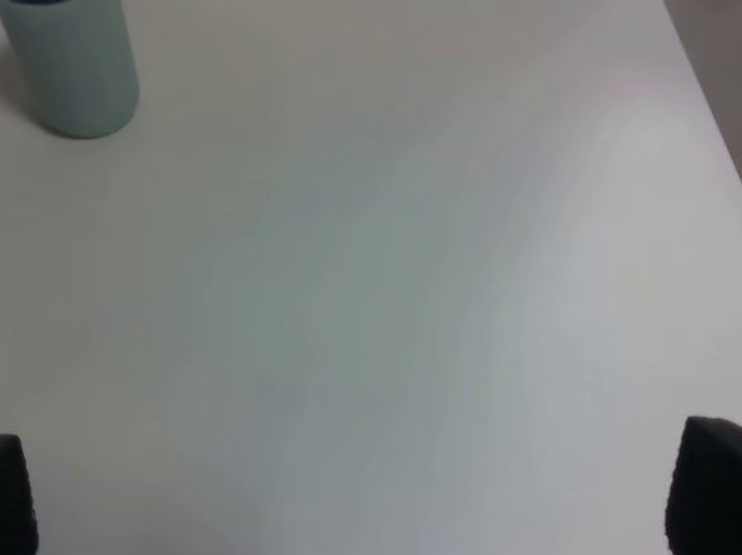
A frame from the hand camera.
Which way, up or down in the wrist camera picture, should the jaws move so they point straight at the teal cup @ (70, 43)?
up

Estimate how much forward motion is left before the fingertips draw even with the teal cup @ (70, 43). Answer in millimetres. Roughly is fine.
336 millimetres

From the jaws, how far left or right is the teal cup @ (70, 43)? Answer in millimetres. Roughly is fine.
133 millimetres to the left

